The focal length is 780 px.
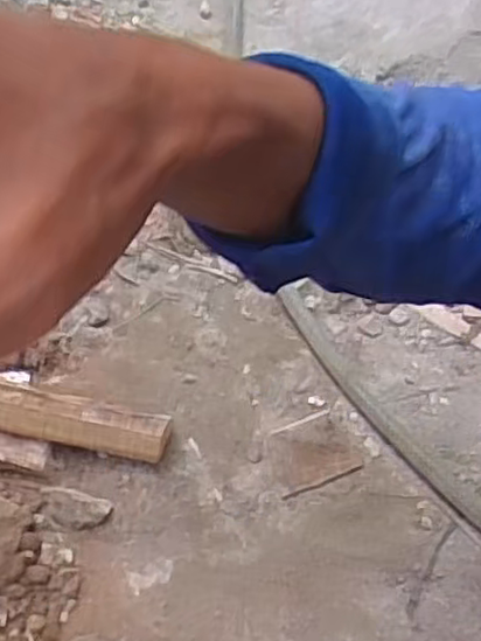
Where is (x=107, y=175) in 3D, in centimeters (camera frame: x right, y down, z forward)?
(-2.7, -3.0, 17.1)

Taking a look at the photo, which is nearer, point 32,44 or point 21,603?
point 32,44

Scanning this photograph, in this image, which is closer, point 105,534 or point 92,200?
point 92,200

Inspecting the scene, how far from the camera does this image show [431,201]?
29.8cm

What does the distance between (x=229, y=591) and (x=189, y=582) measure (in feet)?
0.126

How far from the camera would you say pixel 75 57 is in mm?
173

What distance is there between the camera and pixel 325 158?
24.5 centimetres

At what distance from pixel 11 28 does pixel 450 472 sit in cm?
67.6

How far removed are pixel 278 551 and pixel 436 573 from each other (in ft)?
0.487

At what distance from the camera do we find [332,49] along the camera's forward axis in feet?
3.493

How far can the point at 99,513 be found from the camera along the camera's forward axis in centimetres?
76.4

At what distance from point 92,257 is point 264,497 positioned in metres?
0.622

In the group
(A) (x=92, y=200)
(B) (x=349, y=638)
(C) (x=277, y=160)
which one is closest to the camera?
(A) (x=92, y=200)

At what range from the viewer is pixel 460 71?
105.4cm

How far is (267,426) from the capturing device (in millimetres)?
811

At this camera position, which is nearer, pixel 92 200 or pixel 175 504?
pixel 92 200

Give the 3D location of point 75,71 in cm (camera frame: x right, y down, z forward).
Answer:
(-3.3, -5.1, 17.1)

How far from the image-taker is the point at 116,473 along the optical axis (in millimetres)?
799

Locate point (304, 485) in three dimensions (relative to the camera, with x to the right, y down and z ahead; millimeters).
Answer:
(63, 163, 759)

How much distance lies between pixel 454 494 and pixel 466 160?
0.509 metres

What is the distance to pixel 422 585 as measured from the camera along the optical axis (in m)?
0.691

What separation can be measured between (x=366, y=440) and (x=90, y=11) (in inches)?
31.01

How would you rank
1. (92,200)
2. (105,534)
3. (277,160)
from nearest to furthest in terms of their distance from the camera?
(92,200)
(277,160)
(105,534)
